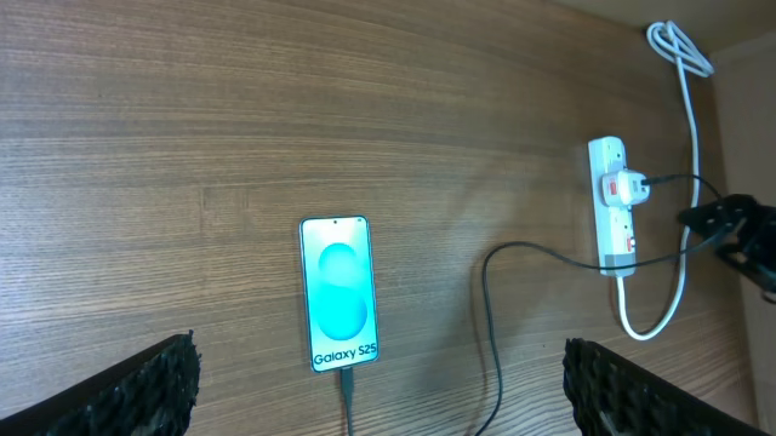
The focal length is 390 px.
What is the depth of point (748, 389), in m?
0.745
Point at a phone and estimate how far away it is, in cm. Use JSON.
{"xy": [337, 277], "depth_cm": 38.3}
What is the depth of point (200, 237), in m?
0.340
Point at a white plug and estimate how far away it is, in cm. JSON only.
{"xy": [626, 193], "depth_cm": 53.5}
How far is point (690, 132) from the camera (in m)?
0.742
